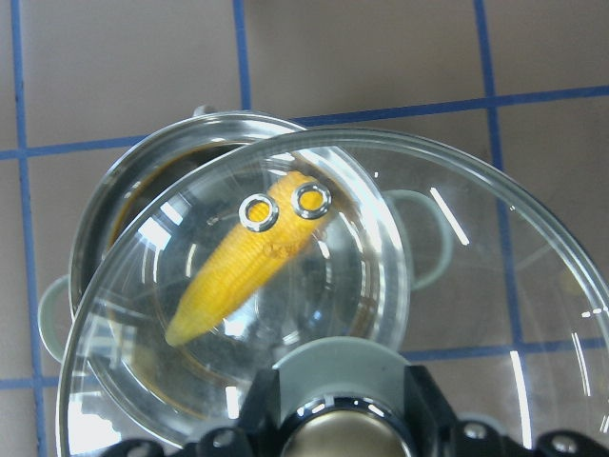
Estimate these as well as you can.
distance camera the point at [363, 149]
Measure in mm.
202 mm.
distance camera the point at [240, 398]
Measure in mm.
247 mm.
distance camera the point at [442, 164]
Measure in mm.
196 mm.
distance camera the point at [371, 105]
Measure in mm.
431 mm.
